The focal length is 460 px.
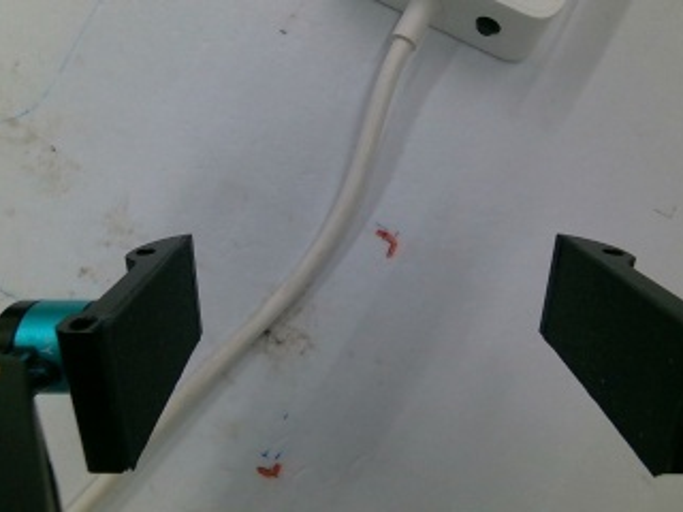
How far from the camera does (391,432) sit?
0.172 m

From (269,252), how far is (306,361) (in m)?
0.044

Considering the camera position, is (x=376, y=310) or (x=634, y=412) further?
(x=376, y=310)

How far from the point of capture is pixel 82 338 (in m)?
0.066

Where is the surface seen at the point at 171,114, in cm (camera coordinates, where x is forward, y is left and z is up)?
(18.4, 6.8, 5.7)

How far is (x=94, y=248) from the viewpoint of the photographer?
0.182 meters

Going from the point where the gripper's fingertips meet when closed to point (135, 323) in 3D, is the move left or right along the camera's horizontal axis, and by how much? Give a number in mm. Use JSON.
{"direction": "left", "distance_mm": 42}

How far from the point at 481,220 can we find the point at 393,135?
1.83 inches

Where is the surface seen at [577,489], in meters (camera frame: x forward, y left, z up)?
(0.168, -0.085, -0.084)

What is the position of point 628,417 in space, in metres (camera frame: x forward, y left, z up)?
(0.081, -0.050, -0.028)

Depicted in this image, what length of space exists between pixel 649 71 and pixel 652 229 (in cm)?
6.0

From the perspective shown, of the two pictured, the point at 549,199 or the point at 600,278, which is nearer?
the point at 600,278

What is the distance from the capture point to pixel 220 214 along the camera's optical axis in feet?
0.591

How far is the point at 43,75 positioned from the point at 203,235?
97 millimetres

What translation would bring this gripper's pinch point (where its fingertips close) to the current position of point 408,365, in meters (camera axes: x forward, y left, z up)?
(0.060, -0.018, -0.033)

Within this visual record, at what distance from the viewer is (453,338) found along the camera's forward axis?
0.568 ft

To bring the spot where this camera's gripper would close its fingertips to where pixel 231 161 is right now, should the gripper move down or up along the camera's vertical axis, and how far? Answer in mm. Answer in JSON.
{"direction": "up", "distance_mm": 45}

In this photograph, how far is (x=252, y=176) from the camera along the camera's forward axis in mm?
181

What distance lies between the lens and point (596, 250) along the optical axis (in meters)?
0.095

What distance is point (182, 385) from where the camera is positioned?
0.176 metres

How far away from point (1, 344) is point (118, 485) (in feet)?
0.418

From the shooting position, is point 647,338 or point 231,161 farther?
point 231,161

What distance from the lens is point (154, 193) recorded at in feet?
0.598

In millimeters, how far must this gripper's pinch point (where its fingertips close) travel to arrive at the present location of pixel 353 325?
64

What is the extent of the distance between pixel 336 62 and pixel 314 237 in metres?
0.070
